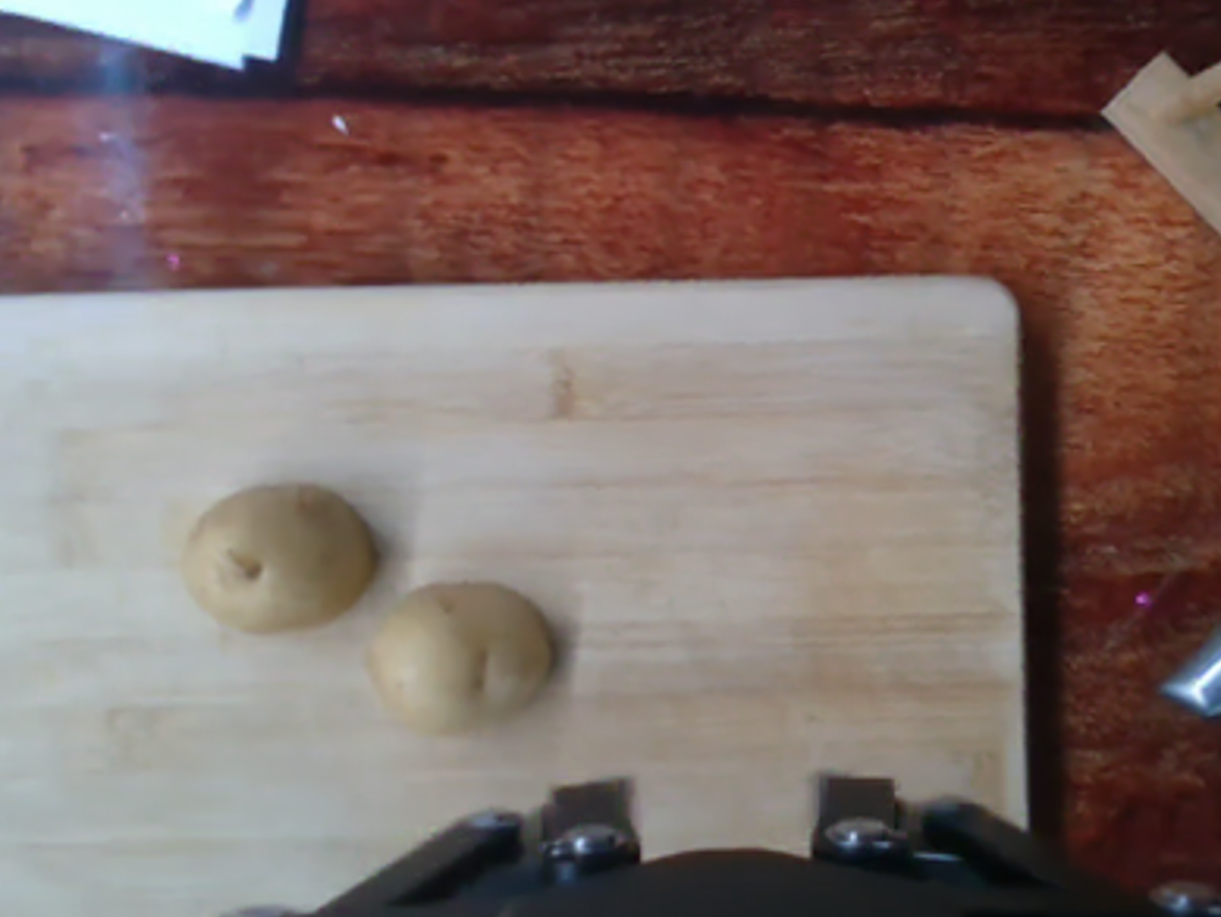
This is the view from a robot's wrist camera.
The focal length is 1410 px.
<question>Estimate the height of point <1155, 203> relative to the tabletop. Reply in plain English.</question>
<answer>Its height is 0 mm.</answer>
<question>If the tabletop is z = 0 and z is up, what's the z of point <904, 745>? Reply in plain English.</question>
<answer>It's 17 mm up.</answer>
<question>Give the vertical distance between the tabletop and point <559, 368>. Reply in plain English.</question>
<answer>Its height is 18 mm.</answer>
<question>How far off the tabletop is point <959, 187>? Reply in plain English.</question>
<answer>It's 0 mm up.</answer>
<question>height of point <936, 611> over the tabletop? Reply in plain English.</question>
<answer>Its height is 17 mm.</answer>
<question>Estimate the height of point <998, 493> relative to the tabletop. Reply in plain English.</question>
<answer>It's 18 mm up.</answer>
